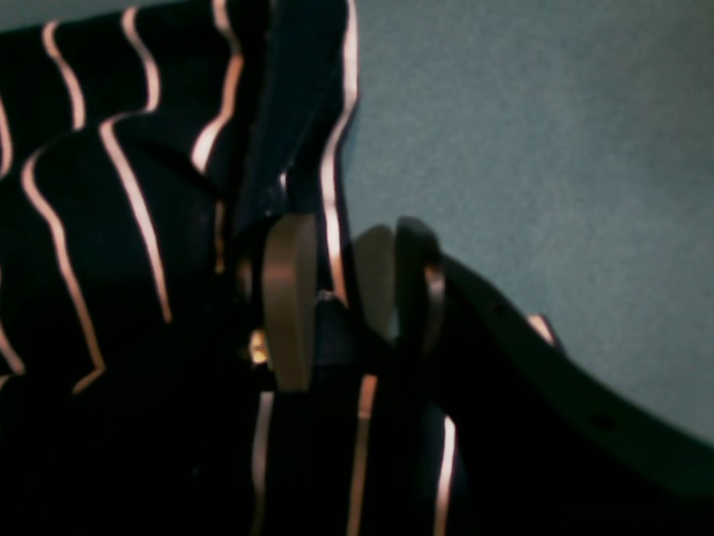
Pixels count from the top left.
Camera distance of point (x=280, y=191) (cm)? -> about 10.2 cm
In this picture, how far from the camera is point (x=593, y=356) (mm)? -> about 118 mm
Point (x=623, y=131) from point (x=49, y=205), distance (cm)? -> about 15.3 cm
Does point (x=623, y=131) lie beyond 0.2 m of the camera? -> no
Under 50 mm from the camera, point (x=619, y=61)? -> no
